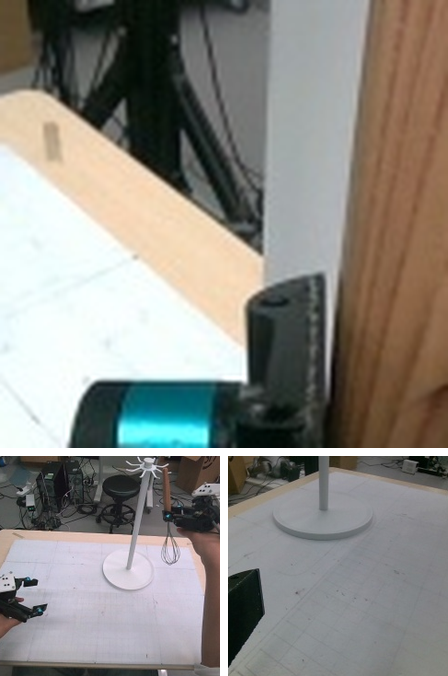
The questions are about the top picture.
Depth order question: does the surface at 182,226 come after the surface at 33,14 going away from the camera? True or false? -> false
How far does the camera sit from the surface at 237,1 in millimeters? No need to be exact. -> From the lens, the surface at 237,1 is about 2669 millimetres away.
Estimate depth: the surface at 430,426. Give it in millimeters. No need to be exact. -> Along the camera's viewing axis, the surface at 430,426 is 91 millimetres out.
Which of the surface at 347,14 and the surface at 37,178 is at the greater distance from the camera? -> Of the surface at 347,14 and the surface at 37,178, the one with the larger depth is the surface at 37,178.
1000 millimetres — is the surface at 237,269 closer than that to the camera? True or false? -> true
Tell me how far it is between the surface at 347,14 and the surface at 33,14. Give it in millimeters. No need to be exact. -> The direct distance between the surface at 347,14 and the surface at 33,14 works out to 2326 millimetres.
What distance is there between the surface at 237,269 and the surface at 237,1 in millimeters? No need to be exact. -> The vector from the surface at 237,269 to the surface at 237,1 has a length of 2165 millimetres.
